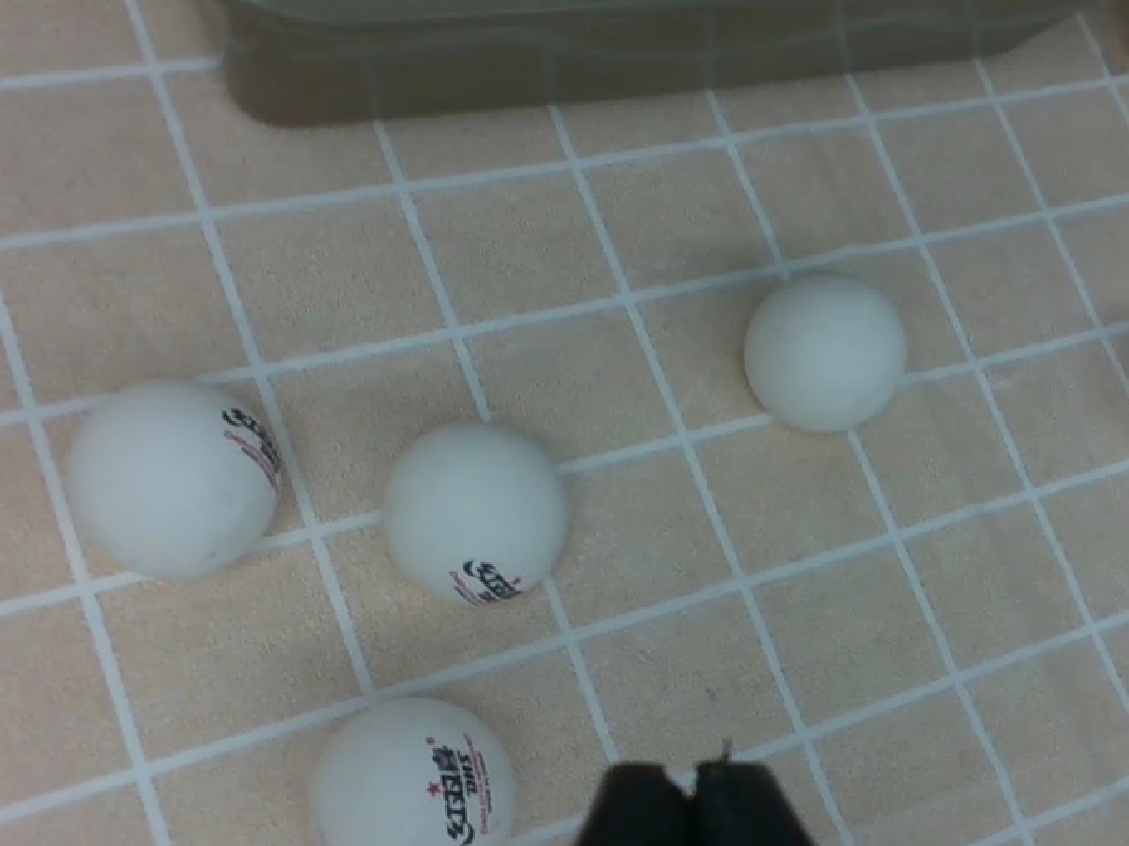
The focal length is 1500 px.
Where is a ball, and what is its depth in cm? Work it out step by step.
Location: (171, 465)
Opposite edges: (65, 478), (279, 478)
Apparent size = 279 - 65 = 214 px
True size: about 4.0 cm
Depth = focal length * true size / apparent size = 1500 * 4.0 / 214 = 28.0 cm
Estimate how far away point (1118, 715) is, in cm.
40.1
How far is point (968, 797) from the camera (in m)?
0.375
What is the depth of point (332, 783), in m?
0.287
